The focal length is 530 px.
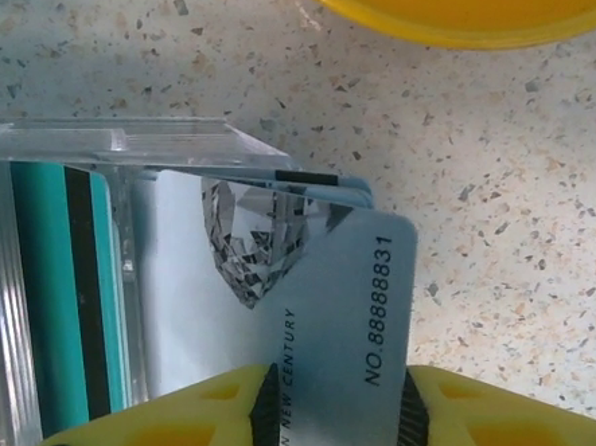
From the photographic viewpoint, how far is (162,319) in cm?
10.8

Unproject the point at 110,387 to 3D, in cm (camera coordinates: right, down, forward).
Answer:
(-4.0, 3.5, 11.6)

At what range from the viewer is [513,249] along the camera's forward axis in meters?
0.161

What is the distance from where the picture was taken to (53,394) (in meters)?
0.126

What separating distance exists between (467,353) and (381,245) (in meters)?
0.108

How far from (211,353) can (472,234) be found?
0.304ft

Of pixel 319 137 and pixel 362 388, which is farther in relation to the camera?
pixel 319 137

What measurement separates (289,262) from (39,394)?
76mm

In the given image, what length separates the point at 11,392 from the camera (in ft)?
0.397

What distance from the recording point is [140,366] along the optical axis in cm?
11.3

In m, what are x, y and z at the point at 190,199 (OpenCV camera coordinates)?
(-0.019, -0.004, 0.097)

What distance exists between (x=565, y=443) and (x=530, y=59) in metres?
0.117

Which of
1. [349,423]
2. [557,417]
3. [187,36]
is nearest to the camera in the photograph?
[557,417]

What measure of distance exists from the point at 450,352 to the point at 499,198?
0.173ft

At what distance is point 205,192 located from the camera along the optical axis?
0.312 feet

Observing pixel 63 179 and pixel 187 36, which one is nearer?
pixel 63 179

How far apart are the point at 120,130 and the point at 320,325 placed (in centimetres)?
8.7

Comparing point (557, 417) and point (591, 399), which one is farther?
point (591, 399)

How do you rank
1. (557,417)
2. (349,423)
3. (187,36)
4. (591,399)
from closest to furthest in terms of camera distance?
(557,417), (349,423), (187,36), (591,399)

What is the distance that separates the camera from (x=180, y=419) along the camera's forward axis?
73mm

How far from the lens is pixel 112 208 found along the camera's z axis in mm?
103

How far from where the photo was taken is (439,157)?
0.154m

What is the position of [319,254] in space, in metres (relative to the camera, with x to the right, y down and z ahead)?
(0.004, 0.005, 0.085)
